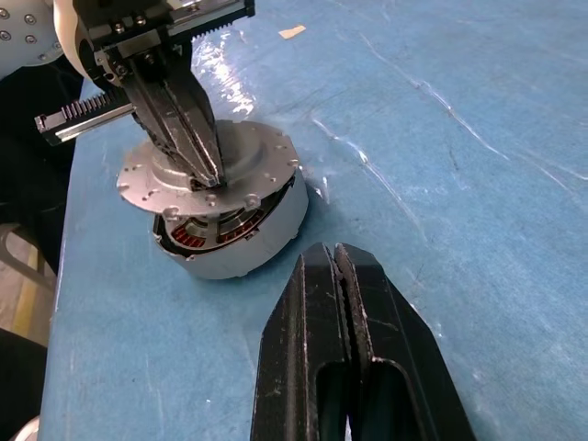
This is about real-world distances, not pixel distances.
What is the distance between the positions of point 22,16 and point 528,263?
28.7 cm

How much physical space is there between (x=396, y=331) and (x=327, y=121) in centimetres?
21.8

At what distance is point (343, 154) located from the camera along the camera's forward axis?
23.5 centimetres

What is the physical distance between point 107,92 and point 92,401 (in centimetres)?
16.6

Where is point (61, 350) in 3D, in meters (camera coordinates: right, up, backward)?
(-0.148, -0.081, -0.232)

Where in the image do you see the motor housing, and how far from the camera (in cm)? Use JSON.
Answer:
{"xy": [245, 247], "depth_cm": 18.3}

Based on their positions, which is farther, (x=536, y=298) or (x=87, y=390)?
(x=87, y=390)

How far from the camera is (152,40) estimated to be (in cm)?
15.9

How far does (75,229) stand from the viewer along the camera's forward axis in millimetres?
313

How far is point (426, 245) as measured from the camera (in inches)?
6.96

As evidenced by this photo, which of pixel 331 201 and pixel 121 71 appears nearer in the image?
pixel 121 71

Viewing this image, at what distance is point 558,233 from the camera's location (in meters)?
0.16

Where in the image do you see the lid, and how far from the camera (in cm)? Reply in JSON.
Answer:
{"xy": [253, 158], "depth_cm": 17.7}

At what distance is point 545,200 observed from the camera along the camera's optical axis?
0.17 metres

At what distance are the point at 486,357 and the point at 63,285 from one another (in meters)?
0.28

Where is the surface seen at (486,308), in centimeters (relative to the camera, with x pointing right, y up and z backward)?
(8.2, -3.5, -15.1)

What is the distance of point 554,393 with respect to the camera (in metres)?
0.13

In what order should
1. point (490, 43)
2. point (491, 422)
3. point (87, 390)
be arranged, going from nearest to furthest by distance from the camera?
point (491, 422), point (87, 390), point (490, 43)

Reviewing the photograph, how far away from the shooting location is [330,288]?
74 millimetres
